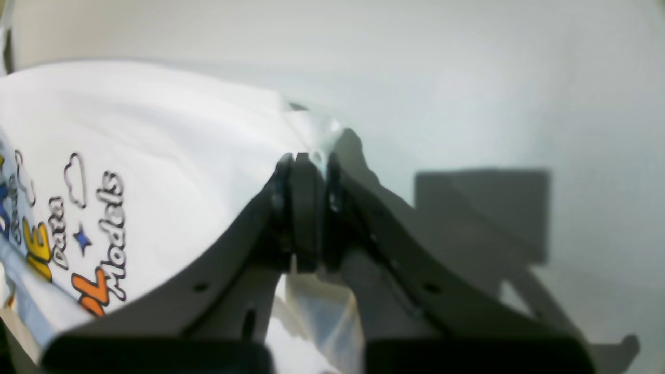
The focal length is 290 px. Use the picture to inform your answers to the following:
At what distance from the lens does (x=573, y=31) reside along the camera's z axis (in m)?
0.094

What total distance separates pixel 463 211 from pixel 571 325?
0.056 metres

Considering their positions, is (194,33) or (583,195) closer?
(583,195)

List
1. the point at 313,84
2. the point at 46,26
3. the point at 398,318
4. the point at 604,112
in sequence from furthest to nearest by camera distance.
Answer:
the point at 46,26, the point at 313,84, the point at 604,112, the point at 398,318

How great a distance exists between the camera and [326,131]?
5.15 inches

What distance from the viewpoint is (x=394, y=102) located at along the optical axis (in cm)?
12.0

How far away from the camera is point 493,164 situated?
0.108 m

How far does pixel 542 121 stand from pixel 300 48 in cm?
10.5

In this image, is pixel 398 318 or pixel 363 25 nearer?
pixel 398 318

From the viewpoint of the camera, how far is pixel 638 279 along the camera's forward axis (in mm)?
95

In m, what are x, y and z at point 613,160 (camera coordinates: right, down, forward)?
(0.094, -0.009, 0.094)

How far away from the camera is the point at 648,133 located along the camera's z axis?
9.0 cm

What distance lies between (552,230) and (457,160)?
0.137 feet

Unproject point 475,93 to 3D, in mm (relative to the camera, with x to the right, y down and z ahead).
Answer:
(54, -36, 108)

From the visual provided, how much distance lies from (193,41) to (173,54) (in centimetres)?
1.5

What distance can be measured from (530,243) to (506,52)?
7.1 centimetres

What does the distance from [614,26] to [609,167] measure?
45mm

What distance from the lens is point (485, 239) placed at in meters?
0.114

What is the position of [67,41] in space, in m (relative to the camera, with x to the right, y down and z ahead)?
(-0.196, -0.108, 0.207)

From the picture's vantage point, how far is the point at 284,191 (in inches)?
3.73

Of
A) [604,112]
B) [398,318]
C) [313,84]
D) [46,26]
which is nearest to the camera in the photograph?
[398,318]

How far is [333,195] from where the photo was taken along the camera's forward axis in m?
0.097
